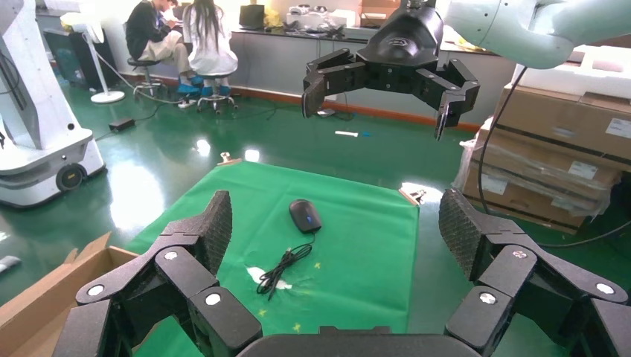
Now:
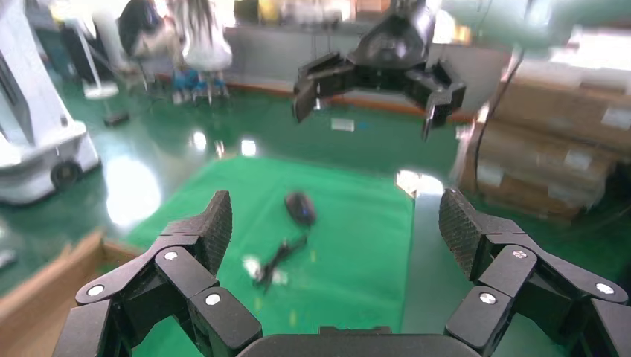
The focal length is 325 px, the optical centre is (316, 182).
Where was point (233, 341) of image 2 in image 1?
on the gripper
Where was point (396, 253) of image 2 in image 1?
[400, 262]
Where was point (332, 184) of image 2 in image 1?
[336, 191]
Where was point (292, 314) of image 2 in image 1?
[296, 325]
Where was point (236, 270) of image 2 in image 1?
[240, 277]
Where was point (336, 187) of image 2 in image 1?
[341, 195]
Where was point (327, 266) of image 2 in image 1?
[332, 274]
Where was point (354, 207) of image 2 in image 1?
[358, 216]
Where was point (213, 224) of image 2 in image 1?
on the gripper
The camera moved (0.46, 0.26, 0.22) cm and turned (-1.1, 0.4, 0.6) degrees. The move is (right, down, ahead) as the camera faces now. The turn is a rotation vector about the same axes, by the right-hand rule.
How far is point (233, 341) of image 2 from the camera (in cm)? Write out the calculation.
In image 1: it moves with the camera, so can't triangulate
Estimated depth: about 7.2 cm
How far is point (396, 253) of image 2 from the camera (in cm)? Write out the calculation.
In image 1: (400, 262)
Lens distortion: small
With the camera's turn undone = (400, 262) rotated by (1.1, -0.4, -0.6) degrees = (398, 254)
Disparity in x = 398 - 396 = 2 px, too small to triangulate
Estimated depth: about 58.1 cm
